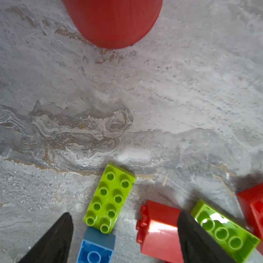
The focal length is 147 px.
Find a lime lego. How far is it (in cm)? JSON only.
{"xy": [110, 197], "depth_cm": 14.9}
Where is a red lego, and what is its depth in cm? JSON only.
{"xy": [160, 229], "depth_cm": 12.9}
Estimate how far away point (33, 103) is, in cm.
15.4
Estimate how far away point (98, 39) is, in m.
0.13
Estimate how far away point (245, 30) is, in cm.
13.7
